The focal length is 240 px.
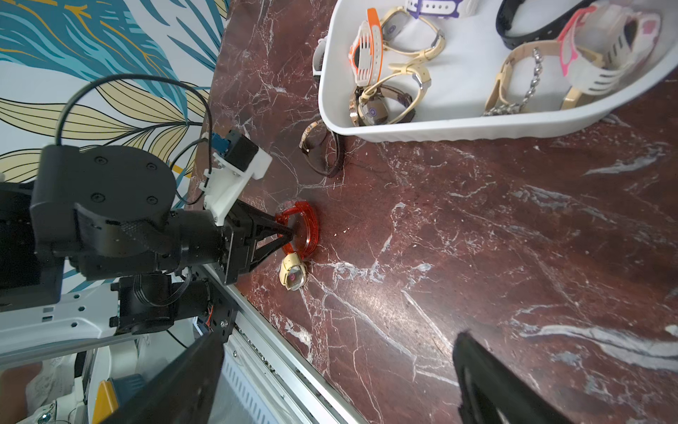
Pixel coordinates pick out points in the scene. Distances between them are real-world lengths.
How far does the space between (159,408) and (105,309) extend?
386 mm

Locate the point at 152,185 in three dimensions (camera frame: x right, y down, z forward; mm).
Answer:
(-130, -15, 172)

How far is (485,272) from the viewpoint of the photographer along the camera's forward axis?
8.10 inches

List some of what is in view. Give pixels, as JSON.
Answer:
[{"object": "beige watch", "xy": [292, 273]}]

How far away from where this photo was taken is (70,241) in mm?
164

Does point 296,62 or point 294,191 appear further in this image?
point 296,62

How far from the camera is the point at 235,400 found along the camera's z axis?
39.5 cm

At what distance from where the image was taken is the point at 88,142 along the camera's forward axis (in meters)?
0.518

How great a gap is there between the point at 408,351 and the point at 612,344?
0.475 ft

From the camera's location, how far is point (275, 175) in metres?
0.399

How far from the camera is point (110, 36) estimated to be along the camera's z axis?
0.503m

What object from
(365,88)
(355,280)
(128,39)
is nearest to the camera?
(365,88)

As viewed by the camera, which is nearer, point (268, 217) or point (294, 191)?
point (268, 217)

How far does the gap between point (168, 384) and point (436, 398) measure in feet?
0.778

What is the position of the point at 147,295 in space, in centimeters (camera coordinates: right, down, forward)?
(-28.2, 12.4, 36.1)

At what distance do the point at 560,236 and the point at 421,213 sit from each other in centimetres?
10.4

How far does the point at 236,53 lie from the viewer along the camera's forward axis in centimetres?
52.8

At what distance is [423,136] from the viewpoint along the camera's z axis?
0.220m
